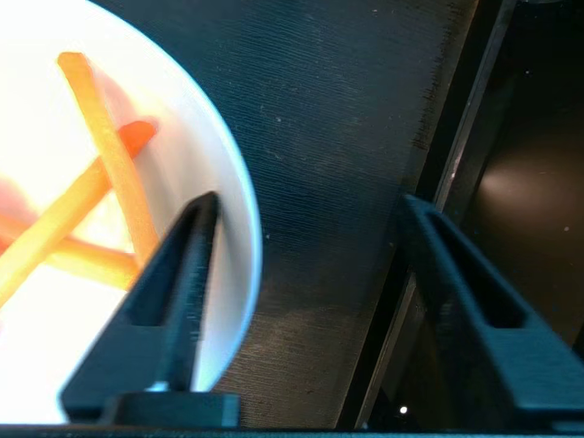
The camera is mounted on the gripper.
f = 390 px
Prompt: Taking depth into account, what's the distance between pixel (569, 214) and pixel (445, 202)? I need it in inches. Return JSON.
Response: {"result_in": 2.3}

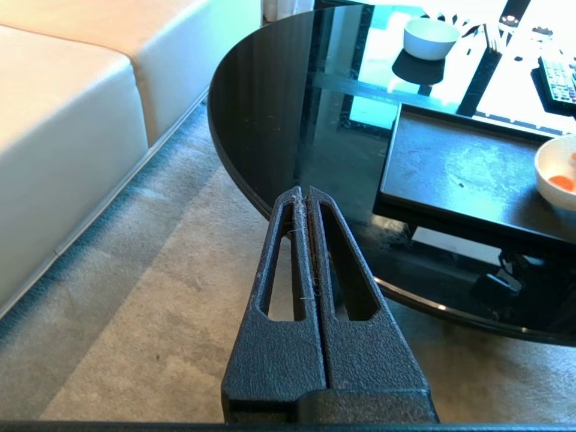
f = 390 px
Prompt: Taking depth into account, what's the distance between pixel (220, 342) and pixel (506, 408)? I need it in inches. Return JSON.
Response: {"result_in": 23.3}

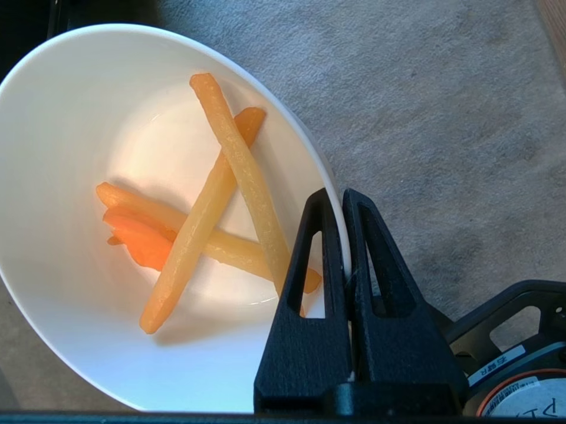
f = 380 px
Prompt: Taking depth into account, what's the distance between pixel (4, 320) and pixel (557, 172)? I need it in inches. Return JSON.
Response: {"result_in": 52.4}

